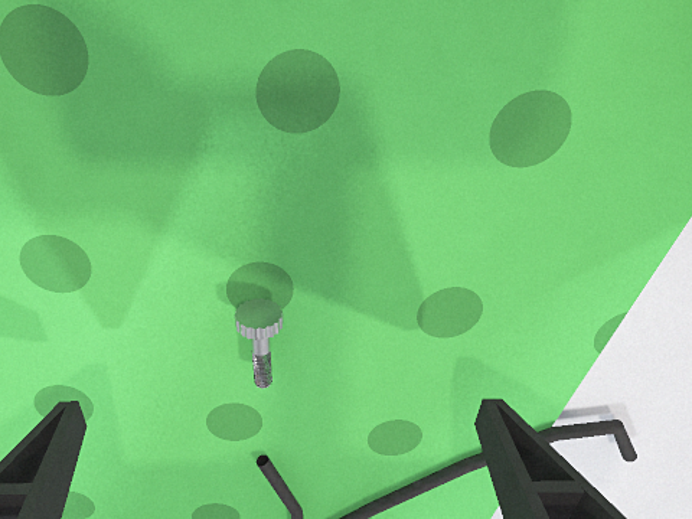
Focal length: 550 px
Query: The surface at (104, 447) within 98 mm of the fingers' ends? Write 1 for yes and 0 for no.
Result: 1
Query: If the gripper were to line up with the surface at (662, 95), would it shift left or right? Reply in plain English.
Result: For the surface at (662, 95), it's right.
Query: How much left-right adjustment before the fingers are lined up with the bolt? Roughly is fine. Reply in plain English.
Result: Should be 4 mm left.
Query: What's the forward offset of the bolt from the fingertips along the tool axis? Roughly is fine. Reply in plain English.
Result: About 9 mm.
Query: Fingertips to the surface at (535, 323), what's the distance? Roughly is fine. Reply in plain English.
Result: approx 58 mm
